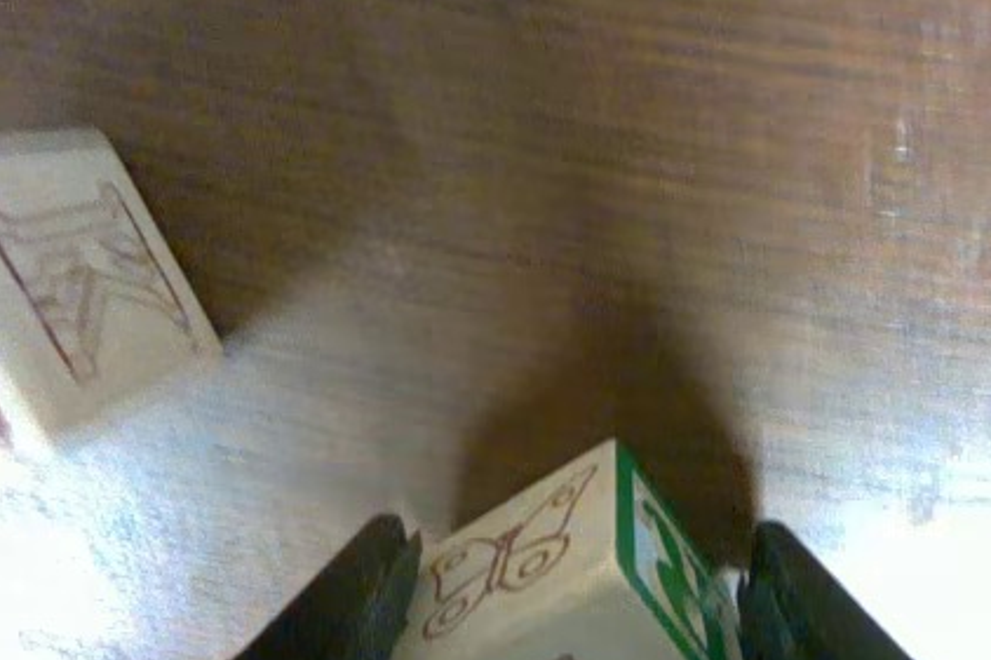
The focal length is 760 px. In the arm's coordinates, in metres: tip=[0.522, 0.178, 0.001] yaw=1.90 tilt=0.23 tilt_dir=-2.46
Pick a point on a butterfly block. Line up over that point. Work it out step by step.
Butterfly block: pixel (538, 553)
Where the gripper would land: (574, 561)
Error right in the picture ≈ -0.004 m
Error up in the picture ≈ 0.008 m
Picture right, in the arm's axes = (cos(yaw), sin(yaw)) = (cos(1.90), sin(1.90)) = (-0.323, 0.946)
Picture up, in the arm's axes = (-sin(yaw), cos(yaw)) = (-0.946, -0.323)
Move = error right × picture right + error up × picture up = -0.004 × (-0.323, 0.946) + 0.008 × (-0.946, -0.323) = (-0.006, -0.006) m
Target = tip + move = (0.522, 0.178) + (-0.006, -0.006) = (0.516, 0.172) m
Length of the move = √((-0.006)² + (-0.006)²) = 0.008 m
Lined up to begin with (within 0.02 m)? 0.008 < 0.02, so yes
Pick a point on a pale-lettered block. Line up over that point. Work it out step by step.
Pale-lettered block: pixel (8, 297)
Where the gripper would land: (574, 561)
Error right in the picture ≈ -0.053 m
Error up in the picture ≈ 0.037 m
Picture right, in the arm's axes = (cos(yaw), sin(yaw)) = (cos(1.90), sin(1.90)) = (-0.323, 0.946)
Picture up, in the arm's axes = (-sin(yaw), cos(yaw)) = (-0.946, -0.323)
Move = error right × picture right + error up × picture up = -0.053 × (-0.323, 0.946) + 0.037 × (-0.946, -0.323) = (-0.018, -0.062) m
Target = tip + move = (0.522, 0.178) + (-0.018, -0.062) = (0.504, 0.116) m
Length of the move = √((-0.018)² + (-0.062)²) = 0.065 m
Lined up to begin with (within 0.02 m)? 0.065 ≥ 0.02, so no
